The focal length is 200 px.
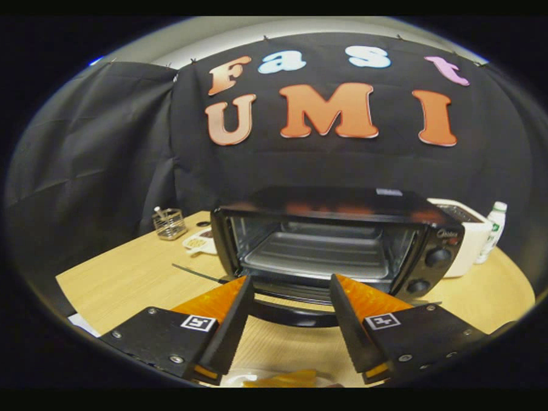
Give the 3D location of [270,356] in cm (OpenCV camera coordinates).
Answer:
(-1.2, 24.6, 20.4)

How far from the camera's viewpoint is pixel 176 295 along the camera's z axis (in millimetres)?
336

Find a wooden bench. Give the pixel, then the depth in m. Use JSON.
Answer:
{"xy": [141, 281], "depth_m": 0.368}

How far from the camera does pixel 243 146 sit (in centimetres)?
86.7

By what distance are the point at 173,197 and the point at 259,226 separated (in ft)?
2.927

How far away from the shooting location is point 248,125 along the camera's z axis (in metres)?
0.827

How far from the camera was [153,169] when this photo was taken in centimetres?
98.4

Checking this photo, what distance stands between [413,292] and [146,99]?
4.683 ft

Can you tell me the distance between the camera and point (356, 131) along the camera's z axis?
65.9cm

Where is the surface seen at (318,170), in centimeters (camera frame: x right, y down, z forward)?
(17.7, -16.0, 76.9)

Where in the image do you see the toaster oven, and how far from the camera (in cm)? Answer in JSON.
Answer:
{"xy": [335, 238], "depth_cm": 44.5}

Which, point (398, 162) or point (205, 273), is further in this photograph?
point (398, 162)

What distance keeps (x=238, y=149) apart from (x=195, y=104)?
16.70 inches

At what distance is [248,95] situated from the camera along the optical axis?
2.546 ft

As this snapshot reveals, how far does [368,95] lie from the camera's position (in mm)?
587

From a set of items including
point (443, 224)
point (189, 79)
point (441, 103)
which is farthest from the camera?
point (189, 79)

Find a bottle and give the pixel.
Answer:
[496, 231]

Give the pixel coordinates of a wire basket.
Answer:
(169, 223)

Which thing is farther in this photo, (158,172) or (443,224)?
(158,172)

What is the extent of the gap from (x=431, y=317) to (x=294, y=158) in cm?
79.0

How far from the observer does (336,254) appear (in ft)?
1.235
